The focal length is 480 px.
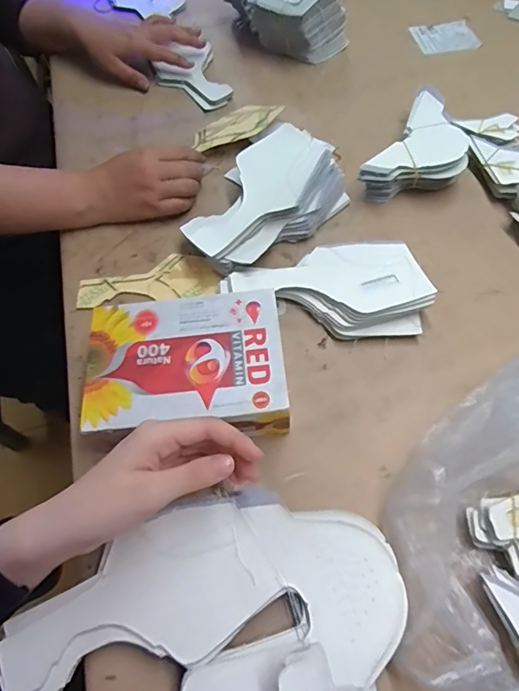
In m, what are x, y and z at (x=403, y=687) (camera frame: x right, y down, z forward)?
(0.094, 0.219, 0.353)

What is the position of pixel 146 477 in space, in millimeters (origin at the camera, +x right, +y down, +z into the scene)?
(-73, 82, 328)

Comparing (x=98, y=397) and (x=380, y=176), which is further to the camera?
(x=380, y=176)

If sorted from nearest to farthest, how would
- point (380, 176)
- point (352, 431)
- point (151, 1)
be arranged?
1. point (352, 431)
2. point (380, 176)
3. point (151, 1)

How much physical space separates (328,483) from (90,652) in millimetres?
199

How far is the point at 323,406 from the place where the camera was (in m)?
0.438

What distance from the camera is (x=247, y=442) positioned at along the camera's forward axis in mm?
344

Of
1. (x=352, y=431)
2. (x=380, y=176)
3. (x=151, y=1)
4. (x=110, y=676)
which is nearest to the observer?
(x=110, y=676)

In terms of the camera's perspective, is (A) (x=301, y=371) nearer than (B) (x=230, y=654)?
No

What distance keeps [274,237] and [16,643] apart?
0.381m

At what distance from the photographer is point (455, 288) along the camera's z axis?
47.5 cm

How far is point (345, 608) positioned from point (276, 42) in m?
0.665

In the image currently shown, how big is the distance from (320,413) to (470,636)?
177 millimetres

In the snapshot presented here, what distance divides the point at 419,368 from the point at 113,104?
0.521 m

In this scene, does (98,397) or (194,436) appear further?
(98,397)

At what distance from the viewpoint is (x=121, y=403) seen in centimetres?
38.2

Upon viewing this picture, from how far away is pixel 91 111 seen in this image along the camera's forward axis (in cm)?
61.6

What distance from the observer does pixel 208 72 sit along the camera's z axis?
638 millimetres

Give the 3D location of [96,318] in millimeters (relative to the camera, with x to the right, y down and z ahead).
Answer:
(-139, -26, 413)

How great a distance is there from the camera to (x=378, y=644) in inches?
13.52

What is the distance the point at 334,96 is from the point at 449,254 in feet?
0.920

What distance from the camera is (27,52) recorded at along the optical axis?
27.49 inches

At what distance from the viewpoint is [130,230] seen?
20.85 inches
